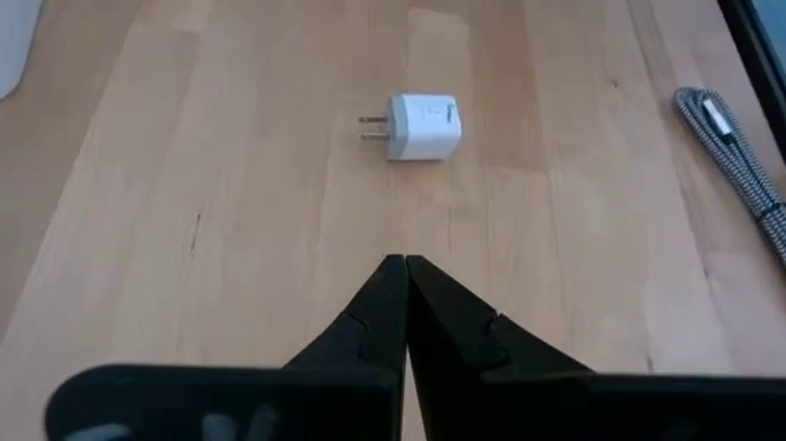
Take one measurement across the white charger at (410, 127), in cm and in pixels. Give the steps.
Real size ≈ 3.8 cm
Edge pixels: (410, 94), (410, 160)
Apparent size = 160 − 94 = 66 px
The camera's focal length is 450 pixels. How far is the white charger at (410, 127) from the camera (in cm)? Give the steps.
Depth = focal length × real size / apparent size = 450 × 3.8 / 66 = 25.9 cm
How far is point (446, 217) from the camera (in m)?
0.26
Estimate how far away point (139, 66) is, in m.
0.28
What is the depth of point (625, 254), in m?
0.27
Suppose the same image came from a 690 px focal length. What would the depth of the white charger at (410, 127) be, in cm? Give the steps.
Depth = focal length × real size / apparent size = 690 × 3.8 / 66 = 39.7 cm
